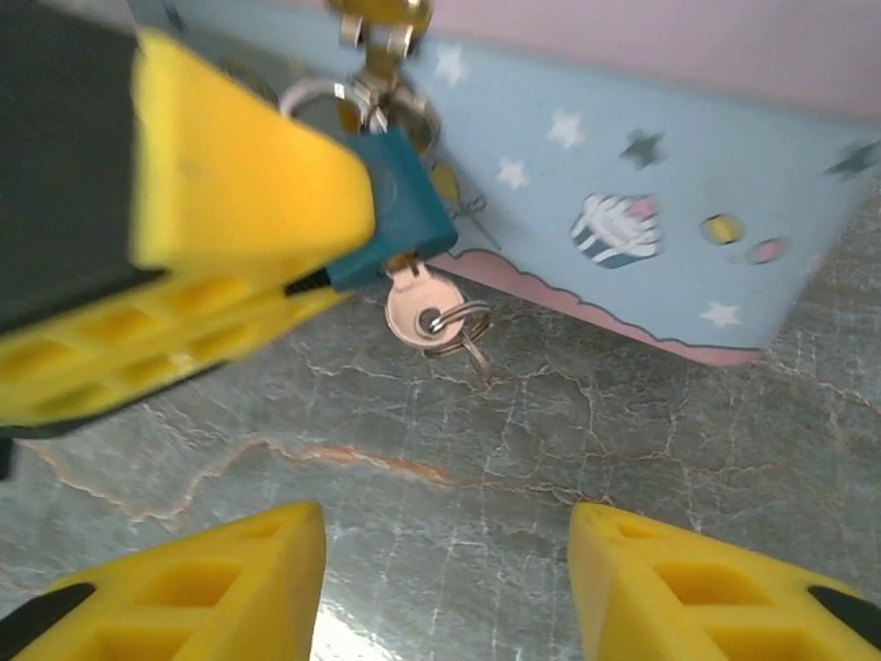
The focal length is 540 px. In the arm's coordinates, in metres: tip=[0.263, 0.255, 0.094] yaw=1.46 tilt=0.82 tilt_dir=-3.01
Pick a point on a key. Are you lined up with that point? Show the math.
Key: at (416, 311)
Spot straight below the gripper: (513, 522)
Gap right in the image ≈ -0.002 m
Gap up in the image ≈ 0.036 m
Image right, in the arm's axes = (cos(yaw), sin(yaw)) = (cos(1.46), sin(1.46)) = (0.111, 0.994)
Image up, in the arm's axes = (-sin(yaw), cos(yaw)) = (-0.994, 0.111)
Move = gap right × image right + gap up × image up = -0.002 × (0.111, 0.994) + 0.036 × (-0.994, 0.111) = (-0.036, 0.002) m
Goal = tip + move = (0.263, 0.255) + (-0.036, 0.002) = (0.227, 0.257) m
Length of the move = √((-0.036)² + 0.002²) = 0.036 m
Lined up (within 0.02 m)? 0.036 ≥ 0.02, so no
